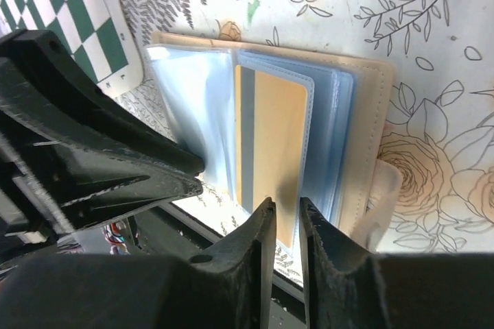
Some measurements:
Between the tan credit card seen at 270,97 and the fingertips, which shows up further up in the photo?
the tan credit card seen at 270,97
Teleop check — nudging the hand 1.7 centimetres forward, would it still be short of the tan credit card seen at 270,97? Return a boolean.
true
